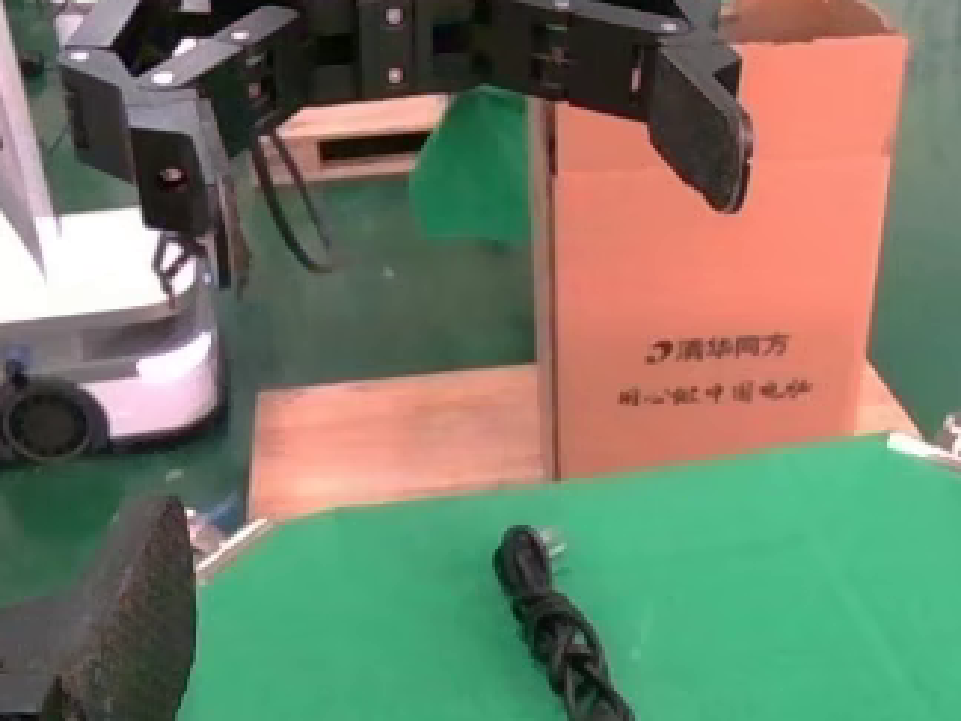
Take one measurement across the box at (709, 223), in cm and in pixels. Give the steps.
Actual span ≈ 35.8 cm
Edges: (541, 230), (882, 216)
Span in pixels = √((882 − 541)² + (230 − 216)²) = 341 px
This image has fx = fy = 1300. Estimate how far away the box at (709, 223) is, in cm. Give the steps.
Depth = focal length × actual span ÷ span in pixels = 1300 × 35.8 ÷ 341 = 136.5 cm
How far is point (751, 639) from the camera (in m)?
0.843
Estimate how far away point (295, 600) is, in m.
0.882
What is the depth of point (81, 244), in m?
2.072
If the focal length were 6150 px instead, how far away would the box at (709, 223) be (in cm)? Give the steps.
Depth = focal length × actual span ÷ span in pixels = 6150 × 35.8 ÷ 341 = 645.7 cm
